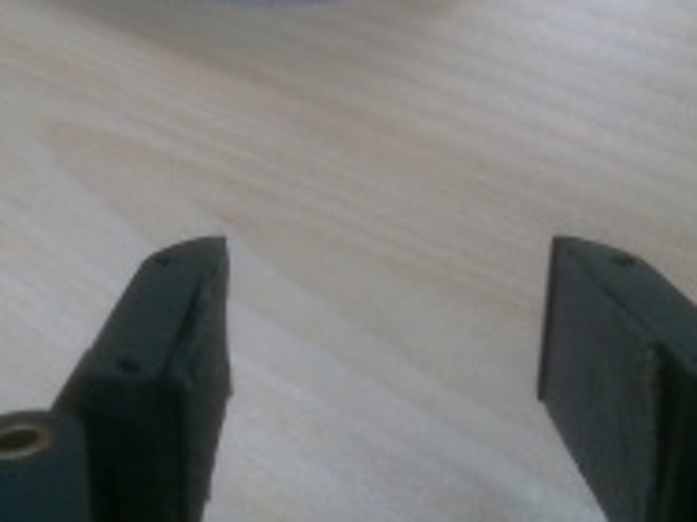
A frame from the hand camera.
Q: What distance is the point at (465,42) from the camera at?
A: 201 millimetres
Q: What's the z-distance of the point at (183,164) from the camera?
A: 183 millimetres
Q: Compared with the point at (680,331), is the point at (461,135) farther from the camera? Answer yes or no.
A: Yes
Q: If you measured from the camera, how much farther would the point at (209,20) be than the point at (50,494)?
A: 147 millimetres
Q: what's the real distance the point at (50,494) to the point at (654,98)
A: 169 millimetres
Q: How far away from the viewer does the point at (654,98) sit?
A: 190 millimetres
